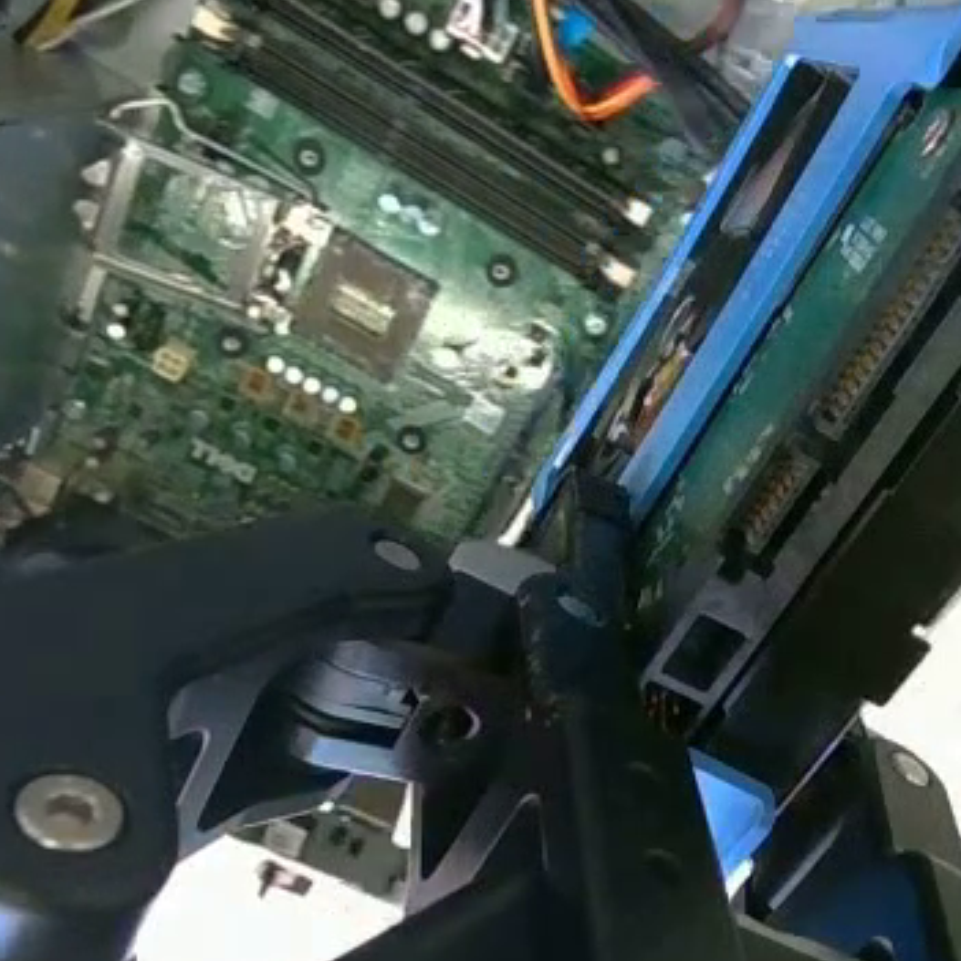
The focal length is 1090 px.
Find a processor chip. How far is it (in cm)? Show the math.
Pixel: (365, 302)
Opposite edges: (313, 276), (415, 335)
Span in the image = sqrt((415 - 313)^2 + (335 - 276)^2) = 118 px
Real span: about 4.1 cm
Distance from the camera = focal length * real span / span in the image = 1090 * 4.1 / 118 = 37.9 cm
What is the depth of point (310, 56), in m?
0.351
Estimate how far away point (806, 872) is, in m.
0.125
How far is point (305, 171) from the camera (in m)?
0.376
